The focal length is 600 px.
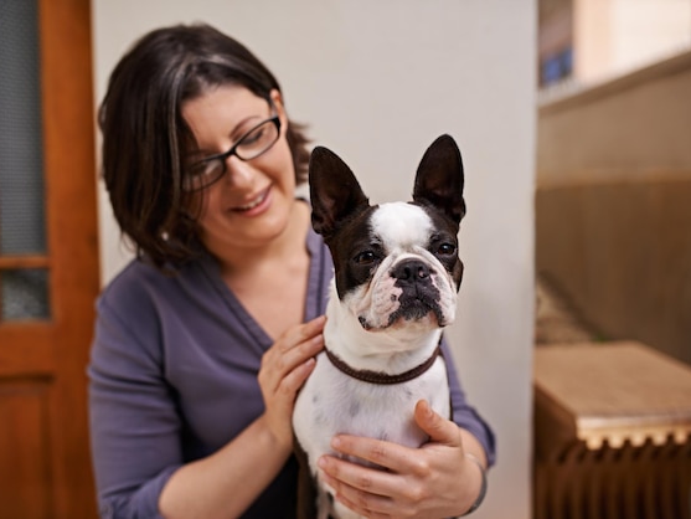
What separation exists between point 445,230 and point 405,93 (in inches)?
14.4

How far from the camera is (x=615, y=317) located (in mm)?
2317

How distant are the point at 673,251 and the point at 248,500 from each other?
6.70 ft

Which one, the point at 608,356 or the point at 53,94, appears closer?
the point at 53,94

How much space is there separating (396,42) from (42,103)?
858 mm

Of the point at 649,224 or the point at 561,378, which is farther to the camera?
the point at 649,224

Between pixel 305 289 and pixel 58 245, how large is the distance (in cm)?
78

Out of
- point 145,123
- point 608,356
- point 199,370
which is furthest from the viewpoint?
point 608,356

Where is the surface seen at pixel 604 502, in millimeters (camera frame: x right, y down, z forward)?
(535, 500, 1245)

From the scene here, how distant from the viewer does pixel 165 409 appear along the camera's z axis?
875 millimetres

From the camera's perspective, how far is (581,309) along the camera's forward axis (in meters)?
1.78

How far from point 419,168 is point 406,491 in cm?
33

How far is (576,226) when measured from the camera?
167cm

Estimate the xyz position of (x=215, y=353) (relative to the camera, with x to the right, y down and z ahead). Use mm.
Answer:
(-191, 137, 871)

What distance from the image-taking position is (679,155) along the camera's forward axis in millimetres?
2342

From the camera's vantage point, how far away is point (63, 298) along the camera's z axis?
1343mm

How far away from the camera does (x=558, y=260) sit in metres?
1.45

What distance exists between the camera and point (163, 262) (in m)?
0.86

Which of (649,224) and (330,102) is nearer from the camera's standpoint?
(330,102)

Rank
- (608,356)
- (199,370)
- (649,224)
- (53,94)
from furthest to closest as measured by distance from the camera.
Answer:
(649,224) → (608,356) → (53,94) → (199,370)

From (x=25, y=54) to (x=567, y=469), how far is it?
4.79 feet

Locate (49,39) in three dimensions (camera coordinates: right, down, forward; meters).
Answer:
(-0.63, -0.46, 1.25)

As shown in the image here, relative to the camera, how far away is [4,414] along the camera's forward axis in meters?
1.37
